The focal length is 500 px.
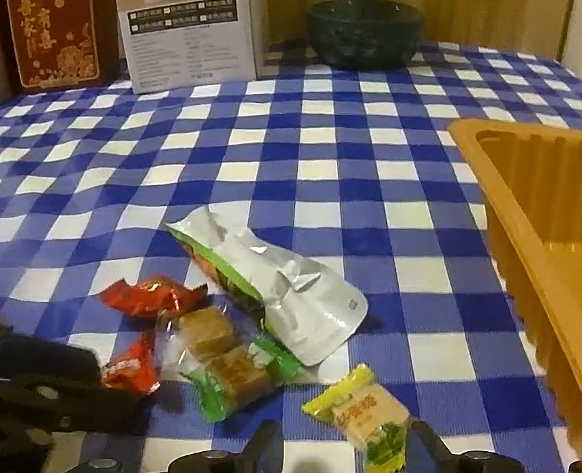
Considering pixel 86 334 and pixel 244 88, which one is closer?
pixel 86 334

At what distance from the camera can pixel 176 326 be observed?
0.712 ft

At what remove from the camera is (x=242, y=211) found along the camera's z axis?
308 mm

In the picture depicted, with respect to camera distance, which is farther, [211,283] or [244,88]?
[244,88]

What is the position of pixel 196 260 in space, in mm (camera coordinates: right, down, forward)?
(-50, 12, 266)

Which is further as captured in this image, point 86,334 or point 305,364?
point 86,334

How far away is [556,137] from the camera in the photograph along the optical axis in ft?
0.81

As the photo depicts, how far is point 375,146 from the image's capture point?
37.3cm

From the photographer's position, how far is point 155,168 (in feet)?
1.19

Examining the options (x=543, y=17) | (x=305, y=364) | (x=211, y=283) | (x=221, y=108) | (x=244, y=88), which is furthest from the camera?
(x=543, y=17)

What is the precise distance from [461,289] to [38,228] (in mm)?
265

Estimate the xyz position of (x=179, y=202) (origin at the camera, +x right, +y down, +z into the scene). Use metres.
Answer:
(-0.071, -0.023, 0.322)

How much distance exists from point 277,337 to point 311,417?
3.5 cm

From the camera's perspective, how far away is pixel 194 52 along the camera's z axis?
1.564ft

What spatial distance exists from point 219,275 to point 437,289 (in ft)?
0.35

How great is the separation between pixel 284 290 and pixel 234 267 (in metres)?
0.03

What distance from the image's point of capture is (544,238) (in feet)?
0.88

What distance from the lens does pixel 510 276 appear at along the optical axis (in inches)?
8.93

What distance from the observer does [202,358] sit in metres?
0.20

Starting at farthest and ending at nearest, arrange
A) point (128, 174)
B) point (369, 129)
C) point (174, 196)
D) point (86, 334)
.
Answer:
1. point (369, 129)
2. point (128, 174)
3. point (174, 196)
4. point (86, 334)

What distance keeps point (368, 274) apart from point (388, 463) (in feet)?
0.36

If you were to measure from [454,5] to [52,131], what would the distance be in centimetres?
48.0

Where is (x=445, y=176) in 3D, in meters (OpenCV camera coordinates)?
(0.104, -0.043, 0.337)
